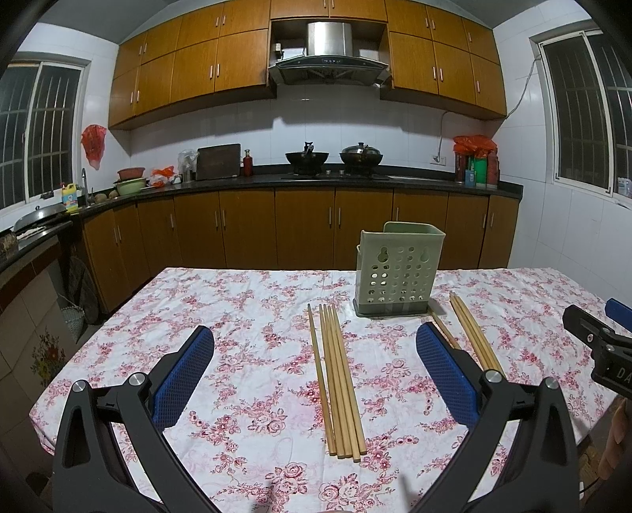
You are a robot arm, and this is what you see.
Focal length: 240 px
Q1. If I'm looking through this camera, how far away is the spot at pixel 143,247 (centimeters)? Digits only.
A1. 164.0

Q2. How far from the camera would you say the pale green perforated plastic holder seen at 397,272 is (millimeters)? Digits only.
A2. 362

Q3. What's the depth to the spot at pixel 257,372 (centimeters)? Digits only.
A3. 27.5

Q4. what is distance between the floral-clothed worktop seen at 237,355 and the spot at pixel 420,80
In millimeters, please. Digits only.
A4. 2019

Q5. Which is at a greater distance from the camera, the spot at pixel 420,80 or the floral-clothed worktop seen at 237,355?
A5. spot at pixel 420,80

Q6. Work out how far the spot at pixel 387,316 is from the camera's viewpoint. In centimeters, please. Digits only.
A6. 38.7

